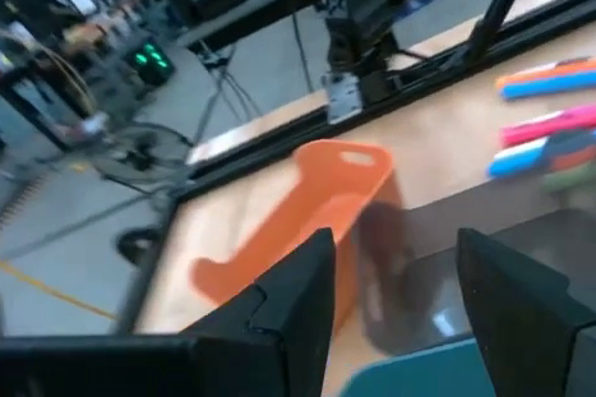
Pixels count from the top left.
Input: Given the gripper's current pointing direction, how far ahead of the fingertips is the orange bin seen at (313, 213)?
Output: roughly 341 mm
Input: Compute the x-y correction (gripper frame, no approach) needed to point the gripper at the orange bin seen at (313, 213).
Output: left: 59 mm, then down: 156 mm
